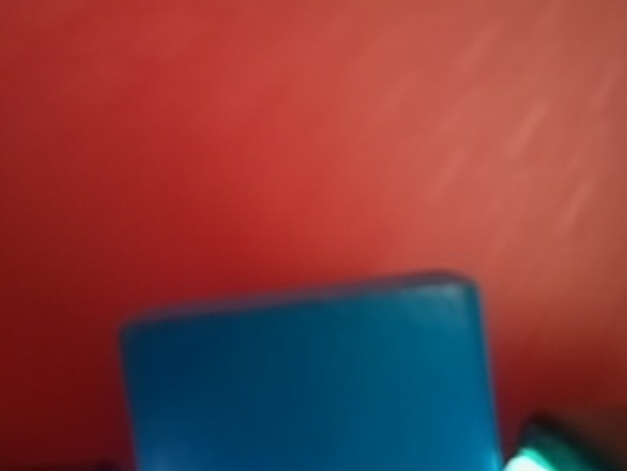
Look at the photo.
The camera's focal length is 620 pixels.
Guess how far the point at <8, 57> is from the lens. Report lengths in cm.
around 7.7 centimeters

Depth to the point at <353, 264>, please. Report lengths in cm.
around 7.6 centimeters

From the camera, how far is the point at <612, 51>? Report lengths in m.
around 0.075 meters

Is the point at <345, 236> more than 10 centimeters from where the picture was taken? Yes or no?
no

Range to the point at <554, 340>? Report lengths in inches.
around 3.0 inches

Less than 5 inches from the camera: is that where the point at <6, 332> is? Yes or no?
yes

